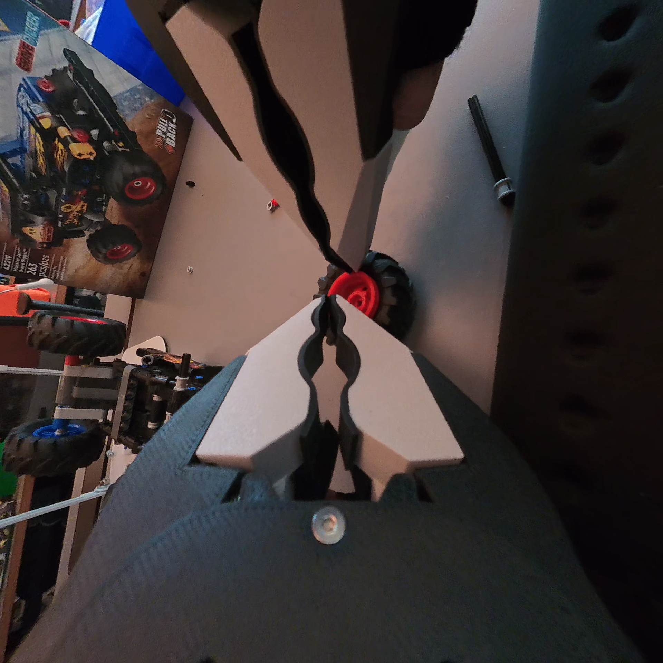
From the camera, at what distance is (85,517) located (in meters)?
0.460

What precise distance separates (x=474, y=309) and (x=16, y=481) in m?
2.204

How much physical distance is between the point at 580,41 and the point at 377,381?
0.142 m

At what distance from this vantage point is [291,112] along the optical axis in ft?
0.260

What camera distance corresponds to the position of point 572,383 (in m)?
0.090

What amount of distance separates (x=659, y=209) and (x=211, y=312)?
298mm

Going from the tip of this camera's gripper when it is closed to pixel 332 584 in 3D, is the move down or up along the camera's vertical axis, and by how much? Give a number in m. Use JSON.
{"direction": "down", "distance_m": 0.054}

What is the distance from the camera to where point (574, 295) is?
3.66 inches

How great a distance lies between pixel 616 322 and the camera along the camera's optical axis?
0.086 meters

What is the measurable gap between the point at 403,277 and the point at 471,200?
0.161ft

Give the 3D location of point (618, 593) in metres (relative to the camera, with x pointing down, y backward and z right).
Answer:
(0.074, -0.078, 0.081)

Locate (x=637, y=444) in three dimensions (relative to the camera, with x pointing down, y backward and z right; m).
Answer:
(0.033, -0.080, 0.088)

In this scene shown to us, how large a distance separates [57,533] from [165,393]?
2018 mm

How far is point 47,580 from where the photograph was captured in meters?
1.442

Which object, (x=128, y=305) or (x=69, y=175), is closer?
(x=69, y=175)

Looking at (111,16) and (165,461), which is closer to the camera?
(165,461)

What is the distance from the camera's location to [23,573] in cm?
136.2

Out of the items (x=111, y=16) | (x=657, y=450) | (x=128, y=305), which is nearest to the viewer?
(x=657, y=450)

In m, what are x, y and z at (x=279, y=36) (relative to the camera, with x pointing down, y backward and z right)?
(-0.070, -0.066, -0.012)

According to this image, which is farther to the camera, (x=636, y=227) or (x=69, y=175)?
(x=69, y=175)

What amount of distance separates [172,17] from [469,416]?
0.137 meters

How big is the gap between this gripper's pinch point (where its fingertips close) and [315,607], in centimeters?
12.4

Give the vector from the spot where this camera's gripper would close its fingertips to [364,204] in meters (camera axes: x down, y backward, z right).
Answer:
(-0.028, 0.056, 0.011)

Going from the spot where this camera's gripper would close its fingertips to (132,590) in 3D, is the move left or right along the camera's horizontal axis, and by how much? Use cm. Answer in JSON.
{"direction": "left", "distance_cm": 3.0}

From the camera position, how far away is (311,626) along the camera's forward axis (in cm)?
3.9

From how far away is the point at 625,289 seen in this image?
0.280 ft

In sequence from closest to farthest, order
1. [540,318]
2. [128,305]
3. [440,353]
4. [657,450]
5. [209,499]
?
[209,499] < [657,450] < [540,318] < [440,353] < [128,305]
